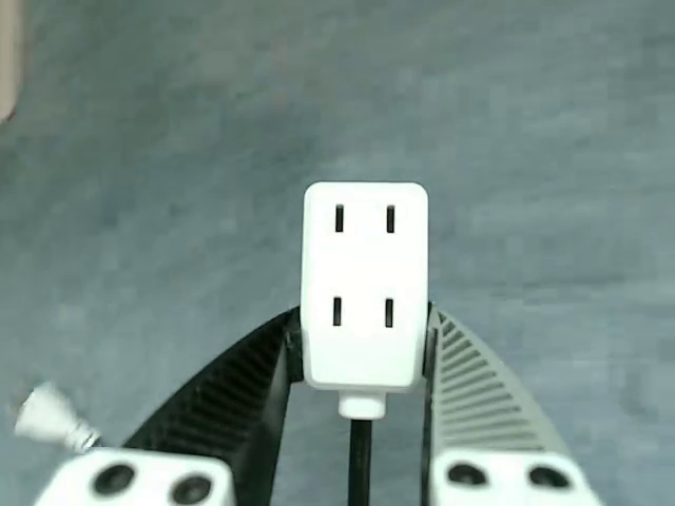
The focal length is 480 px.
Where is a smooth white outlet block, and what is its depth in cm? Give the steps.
Pixel: (365, 274)
Opposite edges: (364, 182), (364, 391)
Apparent span = 391 - 182 = 209 px
Physical span ≈ 5.2 cm
Depth = focal length · physical span / apparent span = 480 · 5.2 / 209 = 11.9 cm
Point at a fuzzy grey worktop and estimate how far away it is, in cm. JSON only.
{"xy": [550, 127], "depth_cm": 15.9}
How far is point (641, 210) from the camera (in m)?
0.155
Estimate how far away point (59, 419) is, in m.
0.241
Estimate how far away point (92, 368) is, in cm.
23.1
